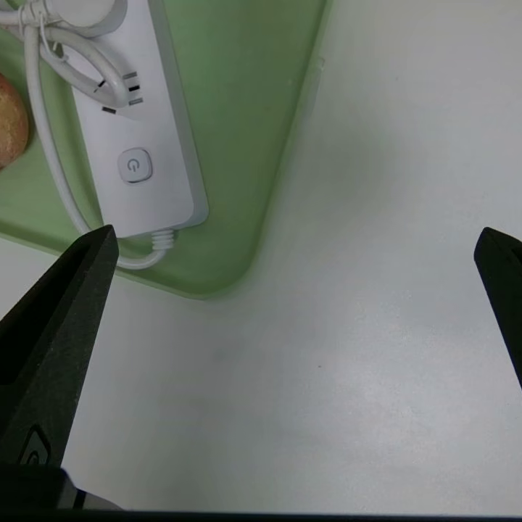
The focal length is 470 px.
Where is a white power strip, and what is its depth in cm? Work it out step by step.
Location: (138, 136)
Edges: (82, 130), (185, 107)
Size in the image = √((185 - 82)² + (130 - 107)²) = 106 px
Physical size ≈ 5.3 cm
Distance = focal length × physical size / size in the image = 470 × 5.3 / 106 = 23.5 cm
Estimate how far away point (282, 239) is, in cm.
25.6
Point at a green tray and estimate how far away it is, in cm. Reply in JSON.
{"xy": [245, 40], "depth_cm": 24.8}
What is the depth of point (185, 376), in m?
0.273
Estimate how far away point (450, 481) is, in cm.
25.3
